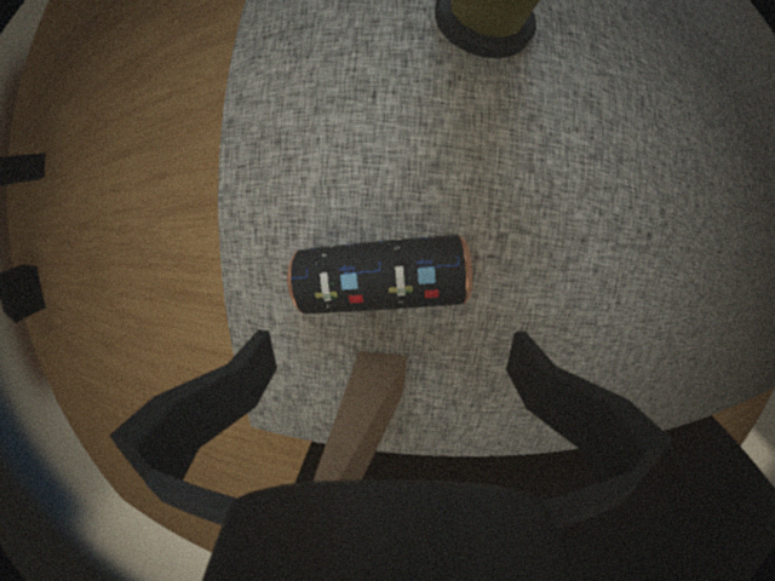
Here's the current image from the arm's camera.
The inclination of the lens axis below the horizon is 72 deg.
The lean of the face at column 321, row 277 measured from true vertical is 72 deg.
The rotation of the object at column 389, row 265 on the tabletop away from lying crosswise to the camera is 6 deg.
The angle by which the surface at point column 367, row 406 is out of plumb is 0 deg.
